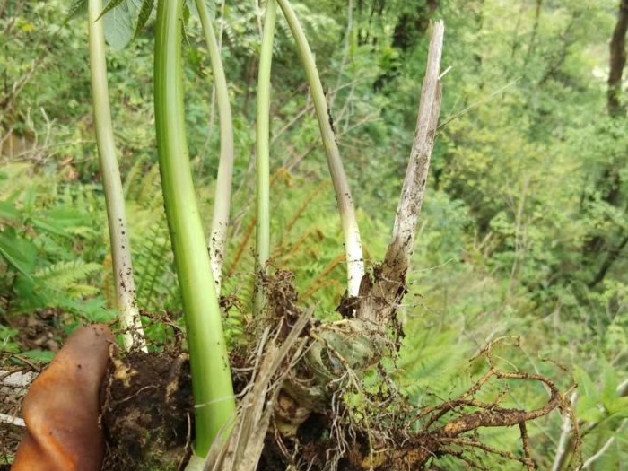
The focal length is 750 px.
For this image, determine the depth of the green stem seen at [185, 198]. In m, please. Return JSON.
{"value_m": 0.237}
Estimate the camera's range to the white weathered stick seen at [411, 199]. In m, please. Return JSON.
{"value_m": 0.273}
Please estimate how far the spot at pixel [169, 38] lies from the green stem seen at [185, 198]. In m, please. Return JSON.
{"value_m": 0.052}
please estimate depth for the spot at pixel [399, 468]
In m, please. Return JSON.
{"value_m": 0.265}
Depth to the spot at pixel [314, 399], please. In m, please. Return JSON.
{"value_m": 0.248}
